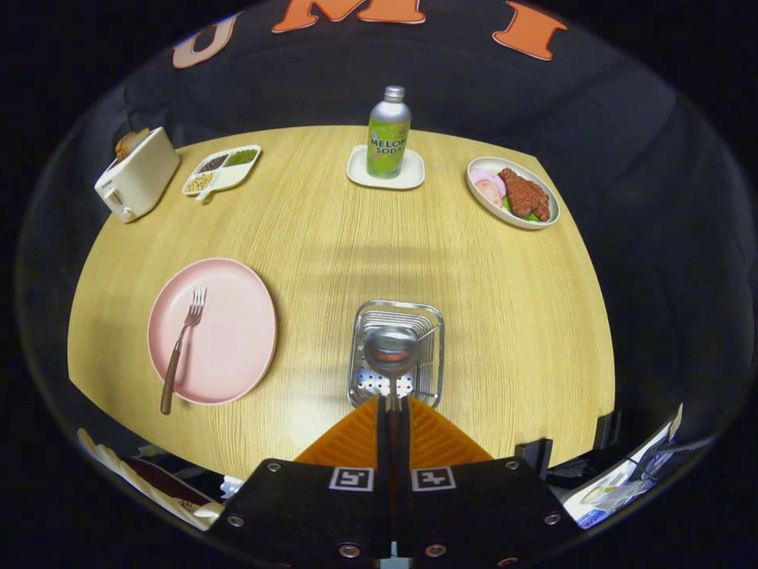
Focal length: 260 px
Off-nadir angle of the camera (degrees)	25°
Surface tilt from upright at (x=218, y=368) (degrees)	87°
